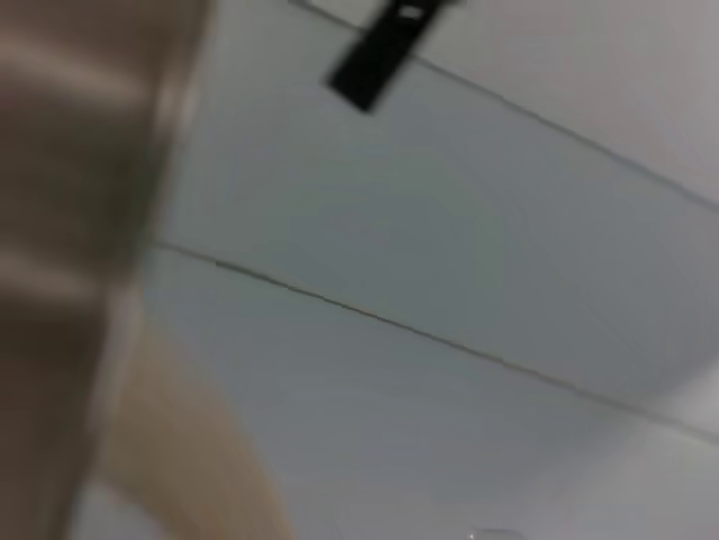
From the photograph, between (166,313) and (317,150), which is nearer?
(166,313)

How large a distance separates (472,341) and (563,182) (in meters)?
0.208

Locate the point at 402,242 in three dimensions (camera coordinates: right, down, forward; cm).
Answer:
(3.4, -2.8, 64.5)

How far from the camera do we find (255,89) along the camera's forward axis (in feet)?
2.188

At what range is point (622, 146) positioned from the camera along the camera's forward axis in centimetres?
72.8

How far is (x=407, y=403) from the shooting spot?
0.552 metres

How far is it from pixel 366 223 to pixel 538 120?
0.810 feet

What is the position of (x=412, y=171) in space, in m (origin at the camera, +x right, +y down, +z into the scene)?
(0.047, -0.103, 0.703)

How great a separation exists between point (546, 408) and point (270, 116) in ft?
1.223

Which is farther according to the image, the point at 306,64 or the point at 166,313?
the point at 306,64

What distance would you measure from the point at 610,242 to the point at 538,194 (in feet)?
0.285

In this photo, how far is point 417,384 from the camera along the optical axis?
22.31 inches

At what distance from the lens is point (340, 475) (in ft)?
1.616

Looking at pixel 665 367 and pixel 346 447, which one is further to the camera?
pixel 665 367

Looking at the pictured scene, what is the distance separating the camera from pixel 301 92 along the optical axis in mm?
693

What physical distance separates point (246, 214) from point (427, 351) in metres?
0.196

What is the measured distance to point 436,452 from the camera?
21.25 inches

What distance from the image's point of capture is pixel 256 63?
687 mm

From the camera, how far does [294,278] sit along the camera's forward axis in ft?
1.870

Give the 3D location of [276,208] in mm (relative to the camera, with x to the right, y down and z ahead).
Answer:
(-80, -56, 600)

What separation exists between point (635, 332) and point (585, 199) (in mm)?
143
